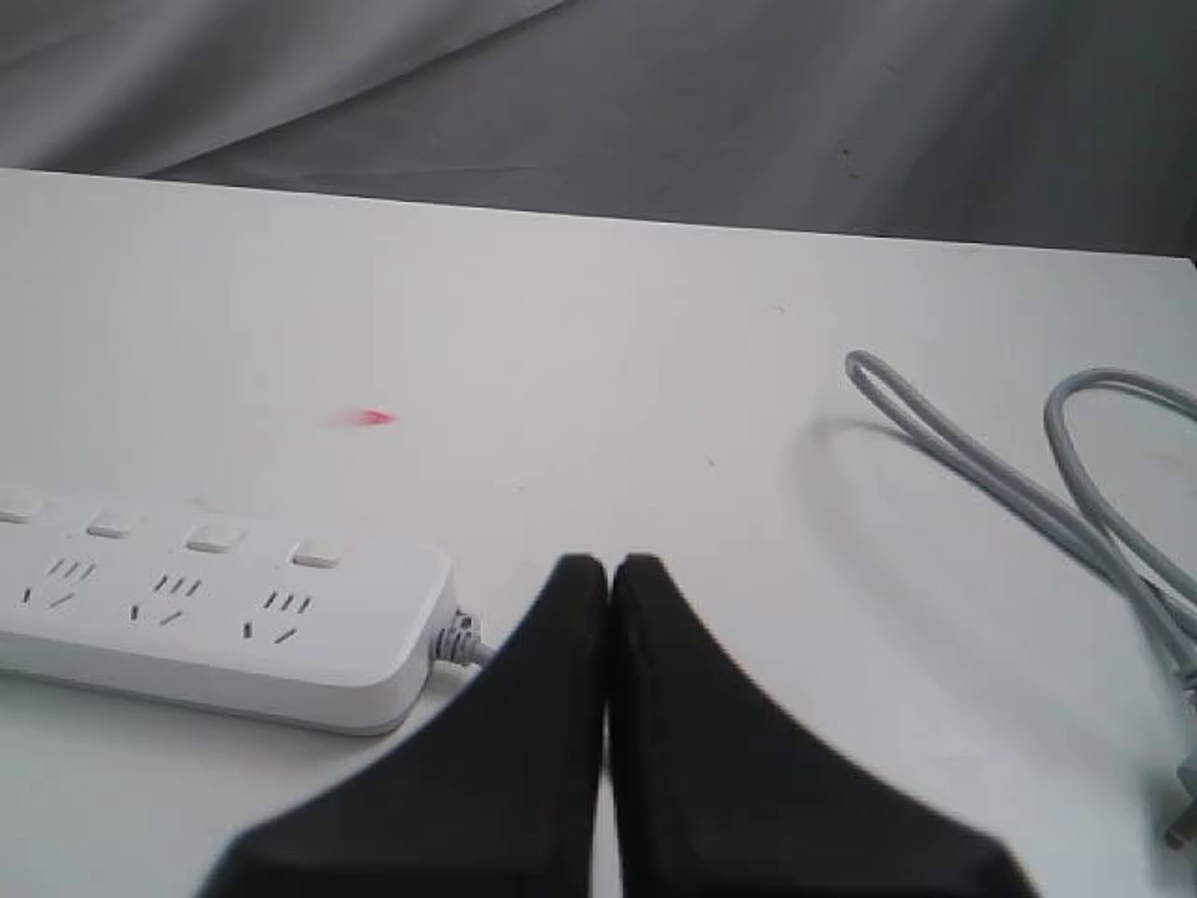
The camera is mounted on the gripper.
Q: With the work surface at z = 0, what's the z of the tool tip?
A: 0.172 m
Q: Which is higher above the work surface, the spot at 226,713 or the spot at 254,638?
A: The spot at 254,638
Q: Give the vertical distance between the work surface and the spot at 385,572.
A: 0.031 m
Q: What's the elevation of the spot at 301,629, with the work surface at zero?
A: 0.031 m
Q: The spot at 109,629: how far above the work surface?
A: 0.030 m
